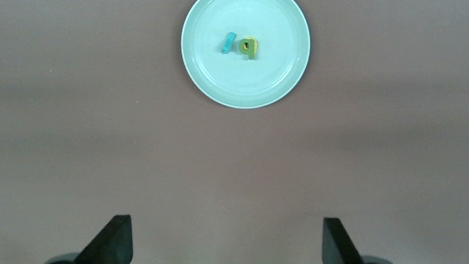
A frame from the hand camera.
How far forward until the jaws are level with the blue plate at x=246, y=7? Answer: Close to 36.0 centimetres.
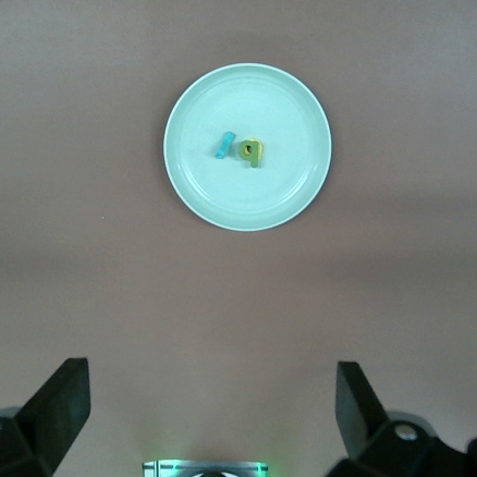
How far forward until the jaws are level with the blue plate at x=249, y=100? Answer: Close to 35.8 centimetres.
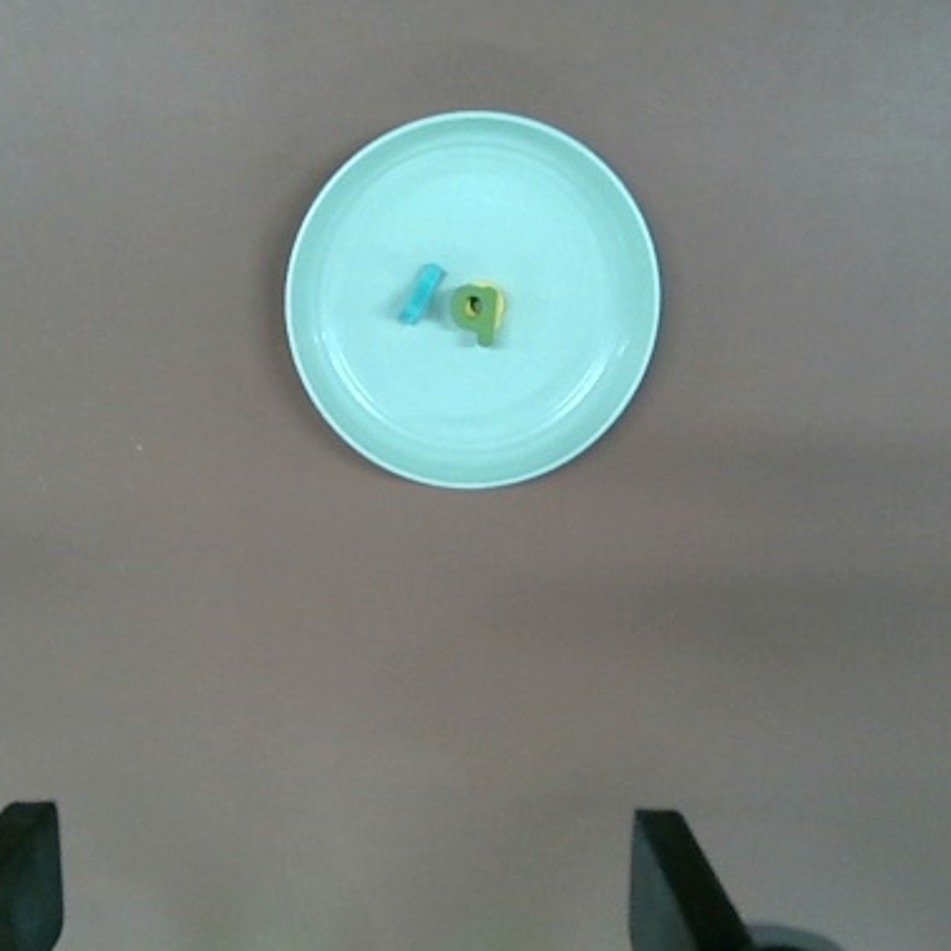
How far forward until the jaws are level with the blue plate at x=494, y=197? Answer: Close to 37.6 centimetres.
